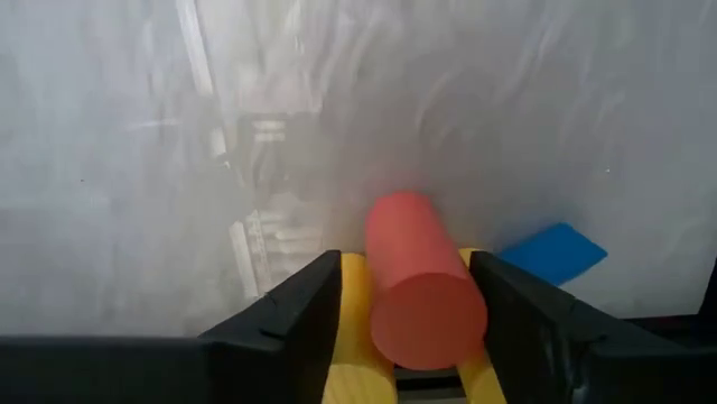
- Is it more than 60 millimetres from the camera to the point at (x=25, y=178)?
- Yep.
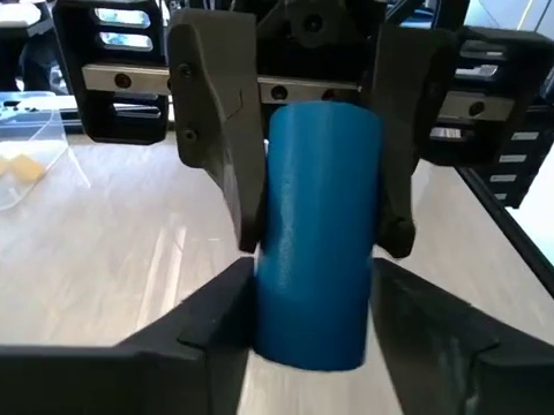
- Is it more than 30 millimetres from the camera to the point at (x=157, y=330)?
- Yep.
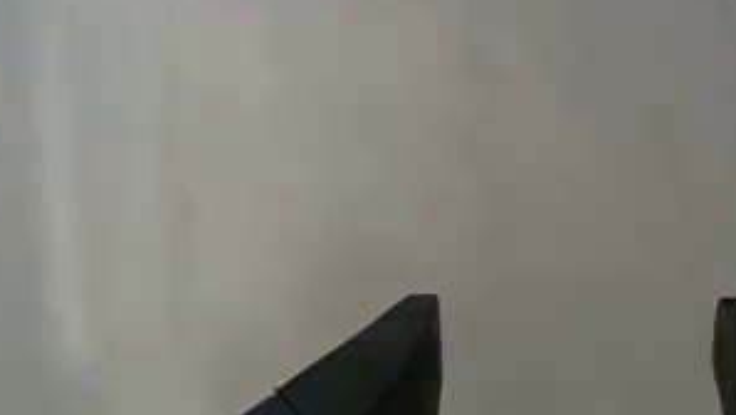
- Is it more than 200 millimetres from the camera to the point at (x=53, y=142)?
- Yep.
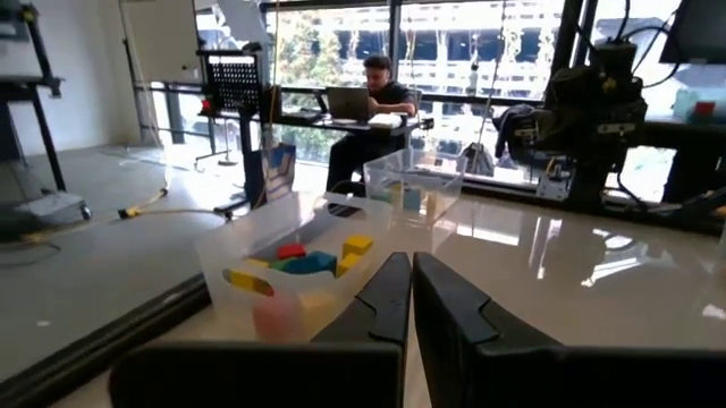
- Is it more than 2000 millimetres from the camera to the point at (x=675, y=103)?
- Nope.
